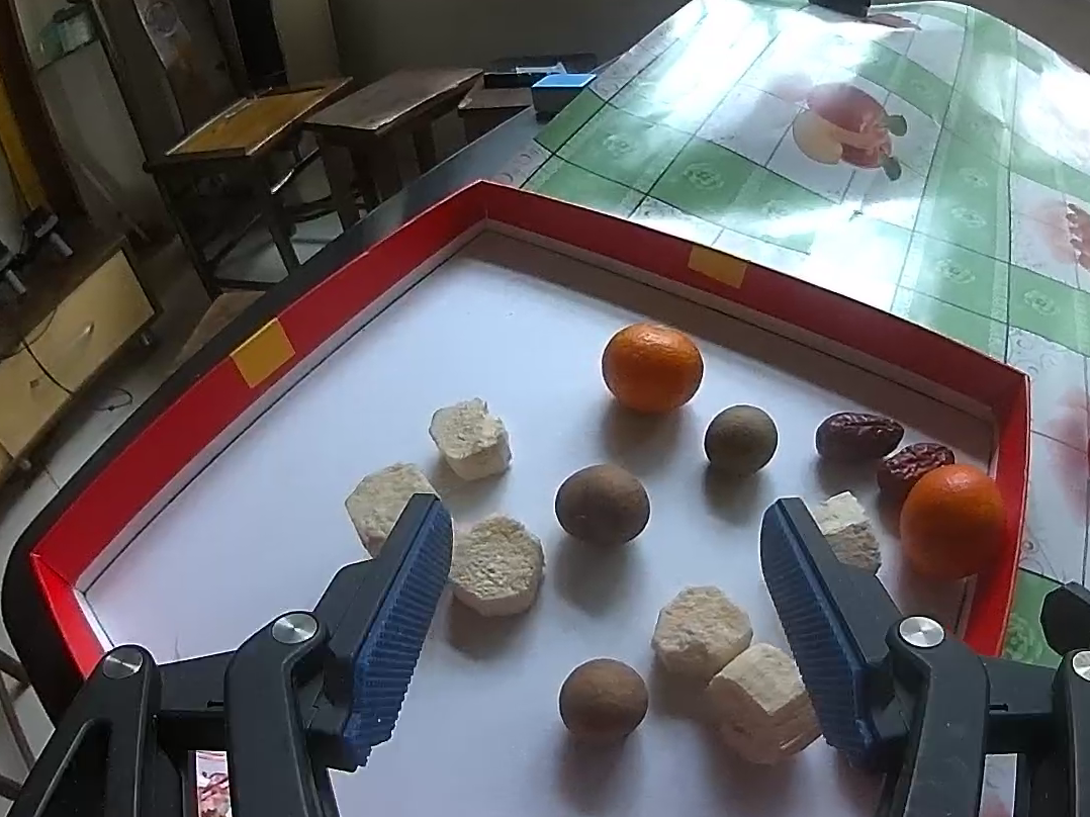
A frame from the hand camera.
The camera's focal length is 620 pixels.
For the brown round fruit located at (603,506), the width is 1.0 in.
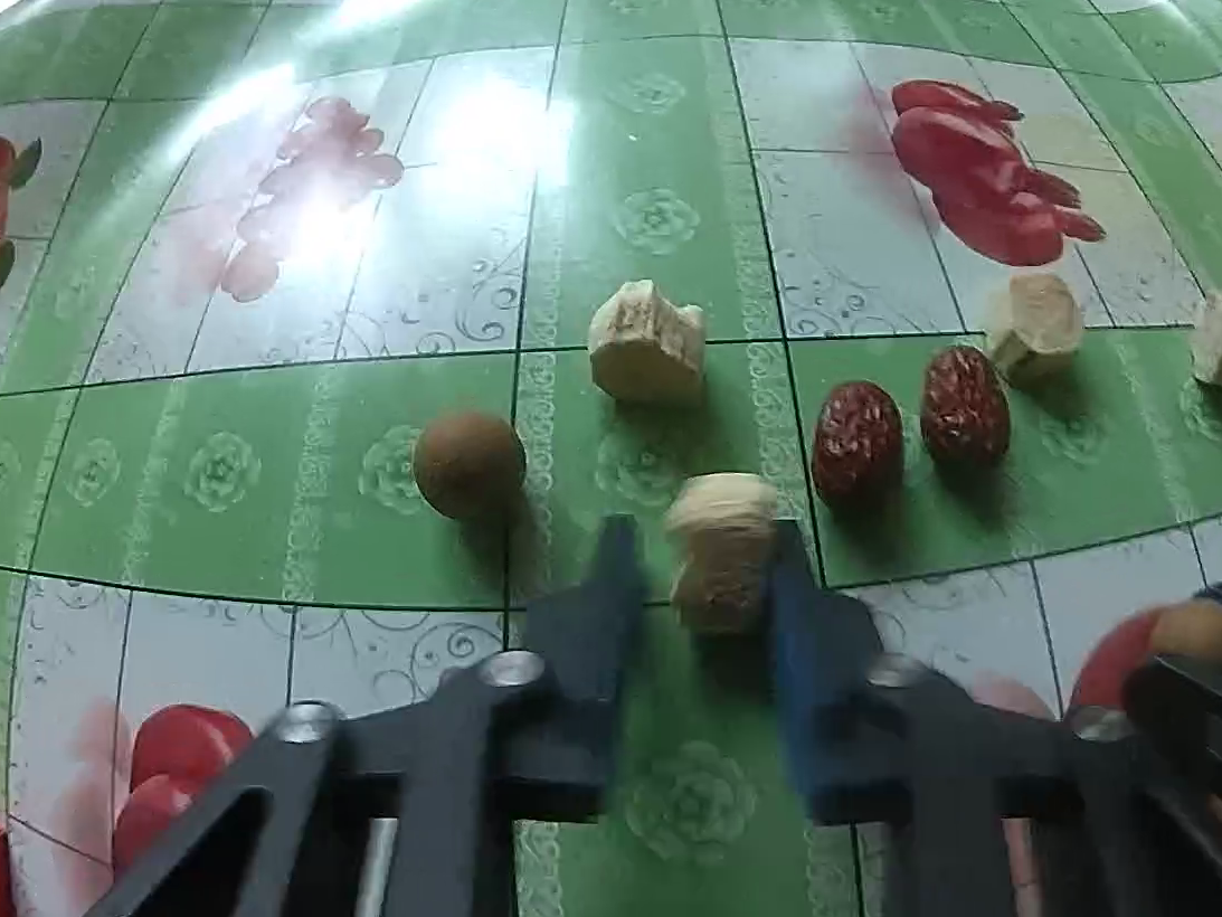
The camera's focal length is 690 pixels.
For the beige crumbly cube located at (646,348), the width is 0.9 in.
